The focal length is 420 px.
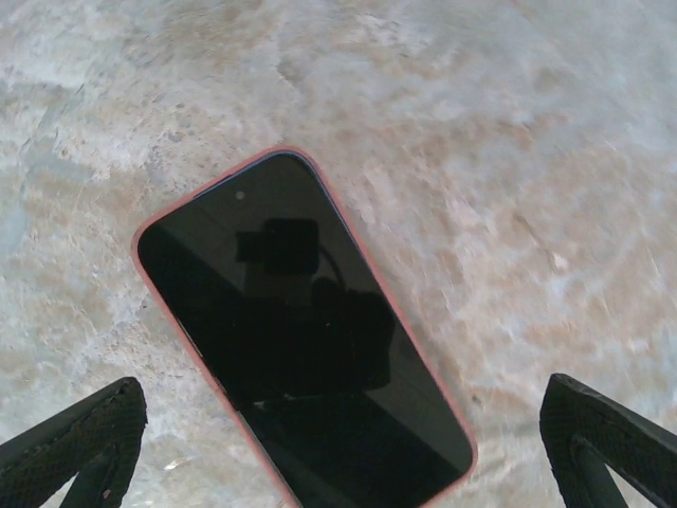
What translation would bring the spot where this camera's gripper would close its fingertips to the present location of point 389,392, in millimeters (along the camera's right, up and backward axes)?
(19, -19, -62)

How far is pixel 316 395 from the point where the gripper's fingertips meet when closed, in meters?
0.062

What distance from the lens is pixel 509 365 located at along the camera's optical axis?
0.177 meters

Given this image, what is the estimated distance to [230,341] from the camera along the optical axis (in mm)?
149

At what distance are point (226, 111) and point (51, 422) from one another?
0.409ft

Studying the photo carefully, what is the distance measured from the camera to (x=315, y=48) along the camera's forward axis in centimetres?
16.7

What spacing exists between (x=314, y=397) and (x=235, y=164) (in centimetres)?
9.4

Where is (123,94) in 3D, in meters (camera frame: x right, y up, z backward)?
(-0.082, 0.061, -0.157)

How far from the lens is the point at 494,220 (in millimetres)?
177

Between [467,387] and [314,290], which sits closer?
[314,290]

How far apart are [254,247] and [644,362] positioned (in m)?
0.181

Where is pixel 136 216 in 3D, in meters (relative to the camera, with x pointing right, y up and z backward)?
(-0.076, 0.015, -0.157)

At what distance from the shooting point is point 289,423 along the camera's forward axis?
0.501ft

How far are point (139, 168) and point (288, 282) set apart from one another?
0.072m

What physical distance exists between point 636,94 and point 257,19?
0.171 meters

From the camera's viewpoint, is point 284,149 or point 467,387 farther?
point 467,387

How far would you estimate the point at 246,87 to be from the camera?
0.163 meters

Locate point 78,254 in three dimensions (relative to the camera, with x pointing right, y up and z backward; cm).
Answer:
(-9.7, 0.1, -15.4)

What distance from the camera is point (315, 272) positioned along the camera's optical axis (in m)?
0.153

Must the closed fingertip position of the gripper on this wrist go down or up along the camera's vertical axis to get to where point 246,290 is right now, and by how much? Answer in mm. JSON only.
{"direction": "up", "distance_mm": 20}

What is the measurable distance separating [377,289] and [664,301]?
0.457 ft

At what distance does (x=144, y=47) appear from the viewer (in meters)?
0.158

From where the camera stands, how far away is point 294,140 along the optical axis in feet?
0.543

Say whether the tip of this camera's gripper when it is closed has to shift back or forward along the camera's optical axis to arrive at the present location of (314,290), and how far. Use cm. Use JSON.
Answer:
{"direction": "forward", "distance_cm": 5.8}
